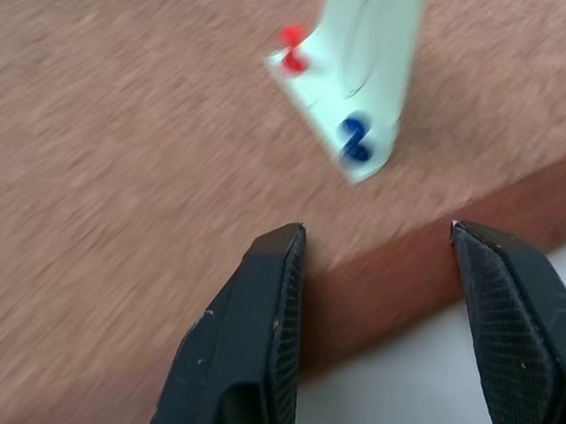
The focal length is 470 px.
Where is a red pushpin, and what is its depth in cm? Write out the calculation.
Location: (292, 35)
Endpoints: (294, 25), (294, 72)
Size in the image = 72 - 25 = 47 px
Actual size ≈ 1.3 cm
Distance from the camera = focal length · actual size / size in the image = 470 · 1.3 / 47 = 13.0 cm
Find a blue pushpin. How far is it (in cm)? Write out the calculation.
Location: (355, 153)
Endpoints: (356, 114), (356, 163)
Size in the image = 163 - 114 = 49 px
Actual size ≈ 1.3 cm
Distance from the camera = focal length · actual size / size in the image = 470 · 1.3 / 49 = 12.5 cm
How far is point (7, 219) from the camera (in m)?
0.108
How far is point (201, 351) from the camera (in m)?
0.063
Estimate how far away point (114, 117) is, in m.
0.125
